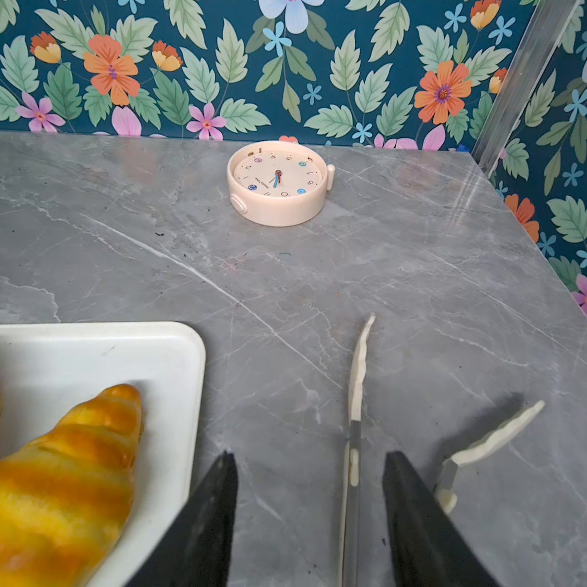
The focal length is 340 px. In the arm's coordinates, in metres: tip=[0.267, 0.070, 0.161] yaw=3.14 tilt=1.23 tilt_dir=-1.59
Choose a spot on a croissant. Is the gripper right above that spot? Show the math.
Croissant: at (57, 492)
Spot straight below the gripper: (293, 550)
Offset right in the picture ≈ -0.125 m
Offset up in the picture ≈ 0.018 m
Picture right, in the arm's axes = (cos(yaw), sin(yaw)) = (cos(3.14), sin(3.14)) = (-1.000, 0.002)
Picture up, in the arm's axes = (-sin(yaw), cos(yaw)) = (-0.002, -1.000)
Move = offset right · picture right + offset up · picture up = -0.125 · (-1.000, 0.002) + 0.018 · (-0.002, -1.000) = (0.125, -0.018) m
New position = tip + move = (0.267, 0.070) + (0.125, -0.018) = (0.392, 0.052) m
Length of the move = √(0.125² + (-0.018)²) = 0.126 m
Lined up (within 0.02 m)? 0.126 ≥ 0.02, so no
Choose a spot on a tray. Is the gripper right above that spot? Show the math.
Tray: at (53, 365)
Spot straight below the gripper: (293, 550)
Offset right in the picture ≈ -0.193 m
Offset up in the picture ≈ 0.110 m
Picture right, in the arm's axes = (cos(yaw), sin(yaw)) = (cos(3.14), sin(3.14)) = (-1.000, 0.002)
Picture up, in the arm's axes = (-sin(yaw), cos(yaw)) = (-0.002, -1.000)
Move = offset right · picture right + offset up · picture up = -0.193 · (-1.000, 0.002) + 0.110 · (-0.002, -1.000) = (0.193, -0.110) m
New position = tip + move = (0.267, 0.070) + (0.193, -0.110) = (0.460, -0.040) m
Length of the move = √(0.193² + (-0.110)²) = 0.222 m
Lined up (within 0.02 m)? 0.222 ≥ 0.02, so no
